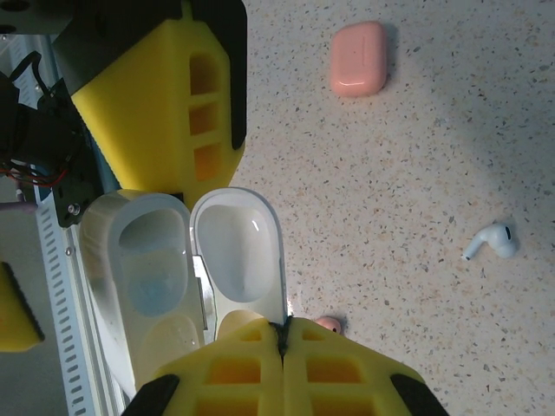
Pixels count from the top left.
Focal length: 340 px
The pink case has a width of 4 centimetres.
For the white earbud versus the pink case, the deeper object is the pink case.
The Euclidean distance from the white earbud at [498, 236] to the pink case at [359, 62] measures 16 centimetres.
